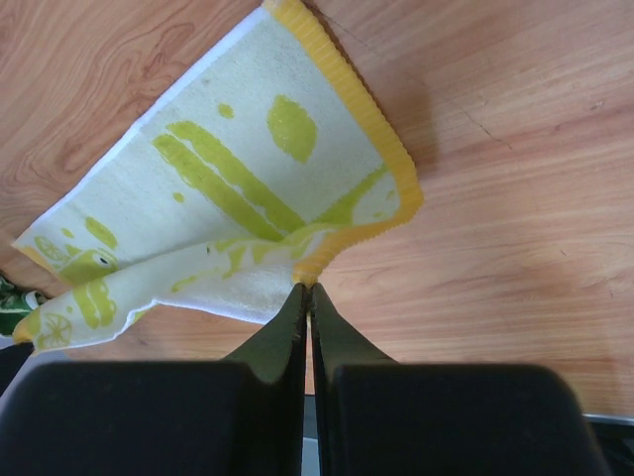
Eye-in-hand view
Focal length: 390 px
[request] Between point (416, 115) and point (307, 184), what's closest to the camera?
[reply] Point (416, 115)
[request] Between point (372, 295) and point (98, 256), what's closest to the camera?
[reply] Point (372, 295)
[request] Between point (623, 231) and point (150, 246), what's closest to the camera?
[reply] Point (623, 231)
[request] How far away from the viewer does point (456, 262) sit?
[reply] ~245 mm
